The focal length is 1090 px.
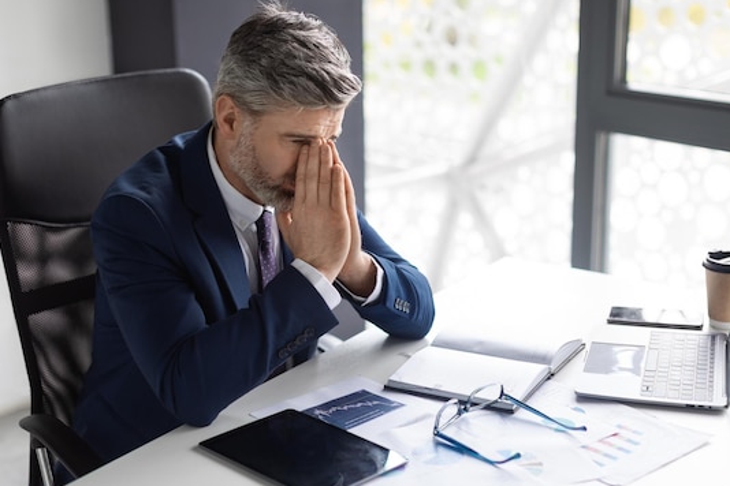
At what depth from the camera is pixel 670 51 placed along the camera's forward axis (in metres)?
2.94

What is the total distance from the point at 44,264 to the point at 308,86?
575 millimetres

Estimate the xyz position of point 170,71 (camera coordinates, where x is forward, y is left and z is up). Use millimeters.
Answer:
(2163, 385, 339)

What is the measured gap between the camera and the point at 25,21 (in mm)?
3063

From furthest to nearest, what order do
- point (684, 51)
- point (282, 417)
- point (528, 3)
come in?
1. point (528, 3)
2. point (684, 51)
3. point (282, 417)

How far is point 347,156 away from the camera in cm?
340

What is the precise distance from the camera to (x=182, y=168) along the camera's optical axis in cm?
189

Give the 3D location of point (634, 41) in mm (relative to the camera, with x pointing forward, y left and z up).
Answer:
(2976, -739, 552)

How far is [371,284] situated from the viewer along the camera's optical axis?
197 cm

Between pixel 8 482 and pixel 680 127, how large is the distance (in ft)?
6.67

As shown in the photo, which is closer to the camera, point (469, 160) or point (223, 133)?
point (223, 133)

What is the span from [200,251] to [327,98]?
33 cm

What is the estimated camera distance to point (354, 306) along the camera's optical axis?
77.6 inches

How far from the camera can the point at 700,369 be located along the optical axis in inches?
72.7

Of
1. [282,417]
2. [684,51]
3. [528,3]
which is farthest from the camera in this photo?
[528,3]

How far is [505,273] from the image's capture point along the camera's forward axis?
7.75ft

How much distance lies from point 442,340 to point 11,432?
5.71ft

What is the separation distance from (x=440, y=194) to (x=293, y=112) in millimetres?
2300

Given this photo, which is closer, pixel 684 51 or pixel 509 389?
pixel 509 389

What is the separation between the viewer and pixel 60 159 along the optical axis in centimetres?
195

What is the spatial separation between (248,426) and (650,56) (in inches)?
71.2

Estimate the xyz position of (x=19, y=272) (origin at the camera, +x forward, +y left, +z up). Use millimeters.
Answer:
(1895, 597, -51)

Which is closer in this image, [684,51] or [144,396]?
[144,396]
